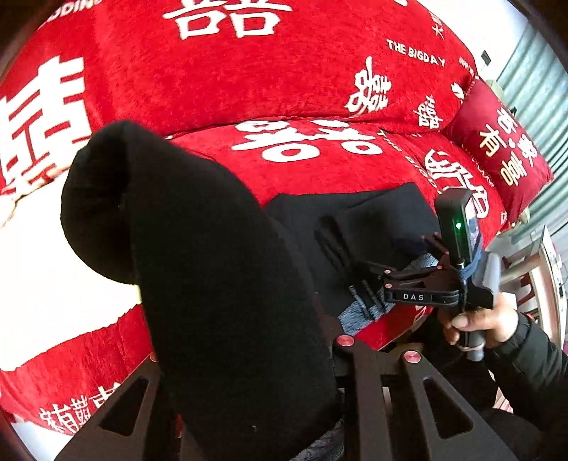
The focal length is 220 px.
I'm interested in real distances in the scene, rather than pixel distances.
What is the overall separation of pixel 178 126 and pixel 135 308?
1.241 feet

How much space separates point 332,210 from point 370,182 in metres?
0.16

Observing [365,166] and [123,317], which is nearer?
[123,317]

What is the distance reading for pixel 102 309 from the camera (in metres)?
0.21

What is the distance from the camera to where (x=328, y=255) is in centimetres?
28.7

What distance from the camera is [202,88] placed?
1.097 ft

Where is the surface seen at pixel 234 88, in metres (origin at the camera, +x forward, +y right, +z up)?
(0.362, -0.105, 0.318)

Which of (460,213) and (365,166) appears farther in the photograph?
(365,166)

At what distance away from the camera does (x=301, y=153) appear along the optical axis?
41.8 cm

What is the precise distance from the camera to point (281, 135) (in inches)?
17.74

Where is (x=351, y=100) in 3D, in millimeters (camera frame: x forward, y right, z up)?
(491, 182, 387)

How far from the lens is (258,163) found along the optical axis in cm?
38.3

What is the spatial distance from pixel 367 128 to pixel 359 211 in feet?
1.40

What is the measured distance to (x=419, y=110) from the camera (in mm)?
569

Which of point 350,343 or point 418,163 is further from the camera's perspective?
point 418,163

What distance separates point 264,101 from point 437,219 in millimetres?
440

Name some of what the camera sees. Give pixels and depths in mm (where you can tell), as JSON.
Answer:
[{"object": "red sofa cover", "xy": [249, 71], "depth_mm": 344}, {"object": "red cushion", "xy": [497, 149]}]

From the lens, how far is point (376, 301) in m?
0.27
